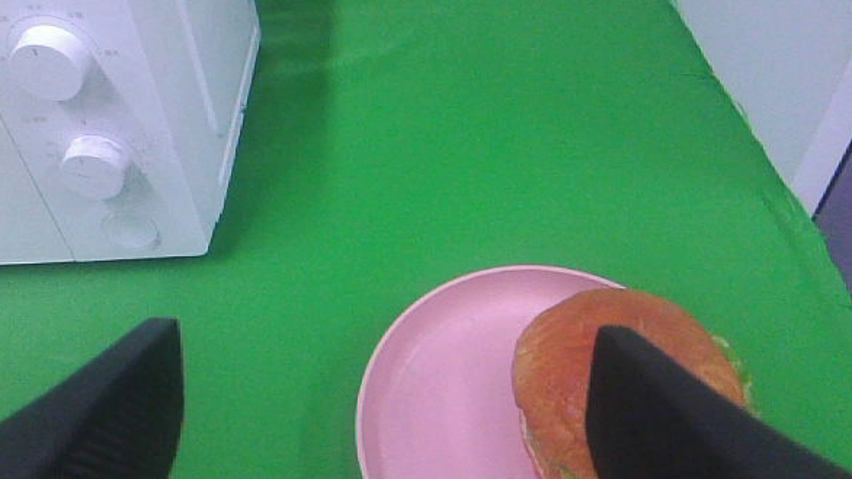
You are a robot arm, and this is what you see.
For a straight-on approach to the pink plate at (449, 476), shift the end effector 3.6 cm to the right and 21.2 cm down.
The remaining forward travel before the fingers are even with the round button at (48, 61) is 27.4 cm.
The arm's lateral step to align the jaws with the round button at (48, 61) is 16.9 cm to the left.
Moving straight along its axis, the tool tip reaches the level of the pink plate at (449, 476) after 20.6 cm.
